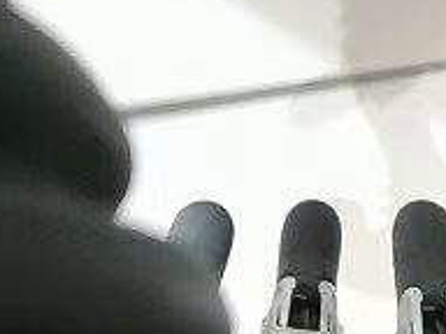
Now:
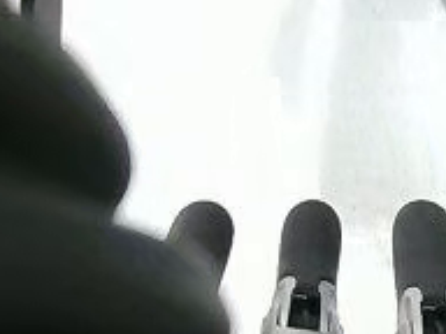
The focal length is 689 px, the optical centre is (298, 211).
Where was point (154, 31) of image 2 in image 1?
out of view
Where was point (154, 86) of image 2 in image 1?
out of view
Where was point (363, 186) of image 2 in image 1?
out of view
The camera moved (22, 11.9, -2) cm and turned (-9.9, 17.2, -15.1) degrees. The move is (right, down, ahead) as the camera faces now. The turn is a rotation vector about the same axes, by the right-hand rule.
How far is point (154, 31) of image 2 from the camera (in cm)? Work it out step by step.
Same point in image 1: out of view, so can't triangulate
Estimated depth ~ 61.0 cm
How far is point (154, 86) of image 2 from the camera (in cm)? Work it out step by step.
Same point in image 1: out of view, so can't triangulate
Estimated depth ~ 62.2 cm
